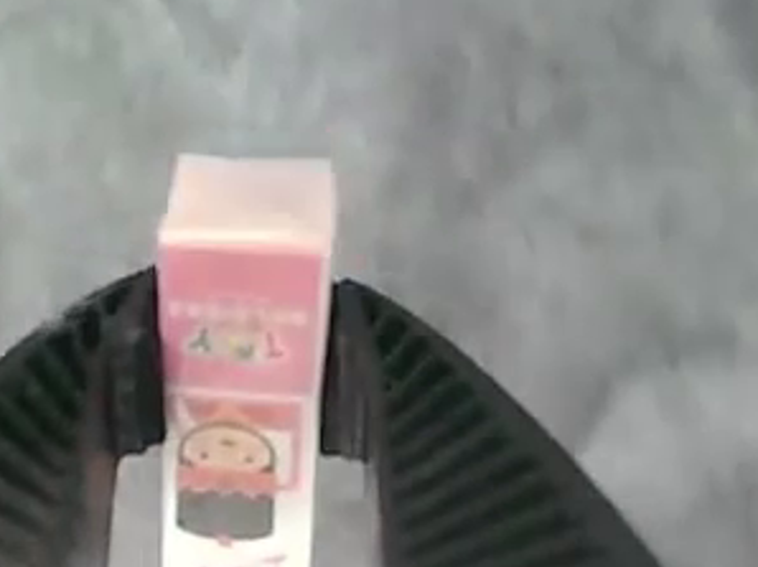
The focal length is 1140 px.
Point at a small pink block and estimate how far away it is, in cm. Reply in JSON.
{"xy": [245, 288], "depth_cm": 11.7}
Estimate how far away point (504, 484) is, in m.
0.100
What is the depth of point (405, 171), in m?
0.176
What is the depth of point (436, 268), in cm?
17.9
